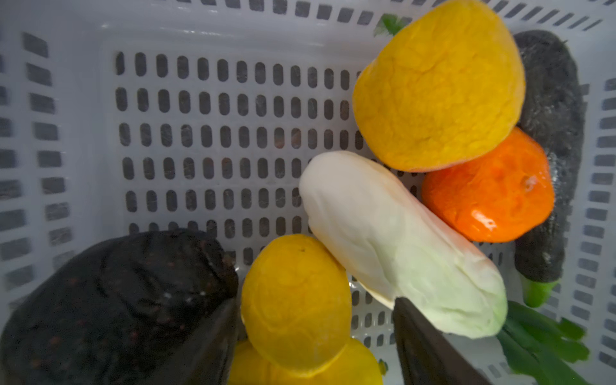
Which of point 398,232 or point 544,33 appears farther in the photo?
point 544,33

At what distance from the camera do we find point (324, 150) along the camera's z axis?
0.413 ft

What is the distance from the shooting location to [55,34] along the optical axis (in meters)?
0.096

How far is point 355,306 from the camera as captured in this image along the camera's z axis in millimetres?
141

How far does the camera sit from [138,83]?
10.6cm

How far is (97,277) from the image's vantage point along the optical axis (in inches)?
2.92

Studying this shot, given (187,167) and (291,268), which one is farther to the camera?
(187,167)

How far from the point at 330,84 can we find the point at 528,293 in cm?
18.4

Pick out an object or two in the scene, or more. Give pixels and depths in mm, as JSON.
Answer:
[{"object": "white-green cabbage", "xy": [399, 240], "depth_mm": 89}, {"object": "large yellow fruit", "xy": [436, 87], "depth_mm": 73}]

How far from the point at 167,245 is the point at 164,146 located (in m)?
0.051

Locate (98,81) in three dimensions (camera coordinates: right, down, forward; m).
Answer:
(-0.102, -0.048, 0.103)

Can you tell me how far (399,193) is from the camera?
89 mm

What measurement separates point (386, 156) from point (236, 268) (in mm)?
98

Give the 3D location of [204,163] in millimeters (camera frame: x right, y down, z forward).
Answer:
(-58, -13, 116)

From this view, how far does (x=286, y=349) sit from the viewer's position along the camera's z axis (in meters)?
0.081

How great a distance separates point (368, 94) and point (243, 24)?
0.228ft

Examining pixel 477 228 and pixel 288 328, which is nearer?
pixel 288 328

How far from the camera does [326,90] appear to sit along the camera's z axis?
0.121 m
